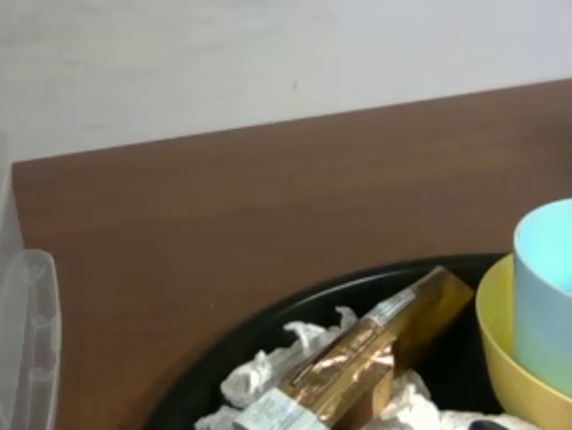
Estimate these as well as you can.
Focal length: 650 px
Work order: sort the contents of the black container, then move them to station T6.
Question: What's the front-to-back distance from the spot at [3, 424] to the spot at [468, 252], relative to the camera? I need it in mm. Answer in JSON.
Answer: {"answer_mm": 135}

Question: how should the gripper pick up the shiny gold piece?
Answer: Grip it lightly, since it looks thin and could crumple or tear.

Question: depth of the spot at [392, 79] relative to the spot at [512, 201], how much more
I need it in mm. Answer in JSON.
Answer: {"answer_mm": 157}

Question: The bowl at [568, 420] — depth? I need it in mm. Answer in JSON.
Answer: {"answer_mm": 271}

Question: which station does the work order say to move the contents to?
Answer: The work order says station T6.

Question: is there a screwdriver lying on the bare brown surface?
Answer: No, there's no screwdriver on the brown surface.

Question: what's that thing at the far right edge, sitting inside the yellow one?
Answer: a light blue cup

